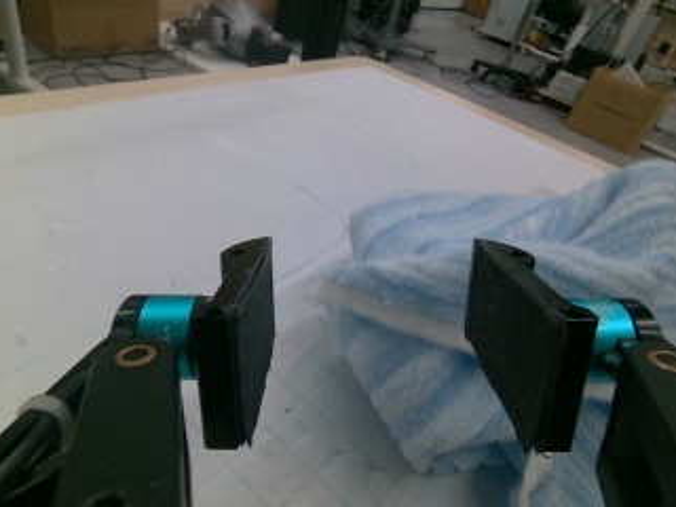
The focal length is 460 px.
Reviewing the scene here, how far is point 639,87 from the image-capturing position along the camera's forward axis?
97.63 inches

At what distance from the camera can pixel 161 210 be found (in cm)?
26.5

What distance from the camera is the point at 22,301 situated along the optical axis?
19.3cm

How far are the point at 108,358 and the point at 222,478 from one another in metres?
0.110

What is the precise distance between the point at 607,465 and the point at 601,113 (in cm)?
305.3

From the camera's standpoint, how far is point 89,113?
33.8 centimetres

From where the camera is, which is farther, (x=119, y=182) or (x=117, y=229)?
(x=119, y=182)

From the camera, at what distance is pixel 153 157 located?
0.309m

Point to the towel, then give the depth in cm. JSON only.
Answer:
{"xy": [558, 263], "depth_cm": 16.3}

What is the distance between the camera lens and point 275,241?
0.266m

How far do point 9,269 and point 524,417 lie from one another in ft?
0.730

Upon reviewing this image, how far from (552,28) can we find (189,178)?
166.97 inches

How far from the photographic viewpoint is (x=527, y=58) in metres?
3.625

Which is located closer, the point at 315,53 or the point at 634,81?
the point at 315,53

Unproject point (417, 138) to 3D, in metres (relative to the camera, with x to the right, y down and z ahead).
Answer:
(0.075, -0.110, 0.441)

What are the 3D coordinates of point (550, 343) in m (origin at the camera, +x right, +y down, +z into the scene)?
(0.033, 0.014, 0.073)

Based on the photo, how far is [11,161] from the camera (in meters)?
0.268

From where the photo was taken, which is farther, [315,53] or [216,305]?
[315,53]
